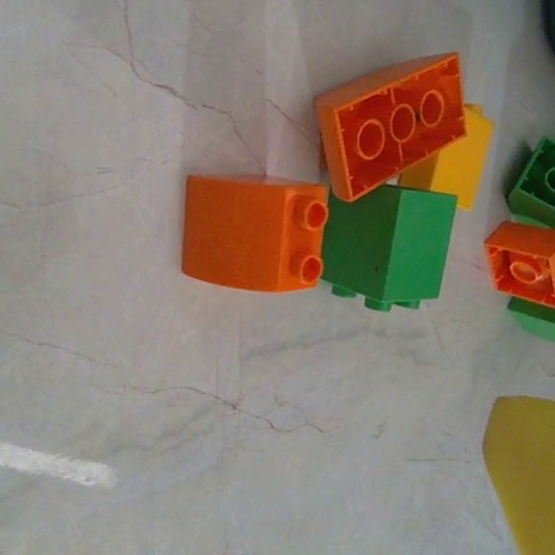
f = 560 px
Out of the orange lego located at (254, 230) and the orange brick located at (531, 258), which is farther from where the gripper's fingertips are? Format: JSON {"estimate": "orange brick"}
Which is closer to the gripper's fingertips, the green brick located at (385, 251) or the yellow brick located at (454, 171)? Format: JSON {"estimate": "green brick"}
